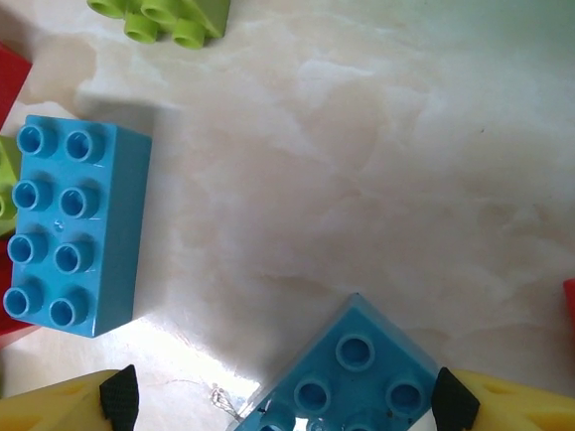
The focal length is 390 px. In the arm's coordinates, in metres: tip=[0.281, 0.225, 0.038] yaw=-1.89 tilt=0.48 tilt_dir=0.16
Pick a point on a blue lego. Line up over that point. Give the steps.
Blue lego: at (336, 407)
Spot straight below the gripper: (294, 371)
Offset right in the image ~ 0.011 m
Offset up in the image ~ -0.009 m
Image right, in the arm's axes = (cos(yaw), sin(yaw)) = (cos(-1.89), sin(-1.89)) = (-0.314, -0.949)
Image up, in the arm's axes = (-sin(yaw), cos(yaw)) = (0.949, -0.314)
Move = offset right * image right + offset up * image up = 0.011 * (-0.314, -0.949) + (-0.009) * (0.949, -0.314) = (-0.012, -0.008) m
New position = tip + move = (0.281, 0.225) + (-0.012, -0.008) = (0.269, 0.217) m
Distance to move = sqrt((-0.012)**2 + (-0.008)**2) = 0.014 m
Lined up to begin with (within 0.02 m)? 0.014 < 0.02, so yes
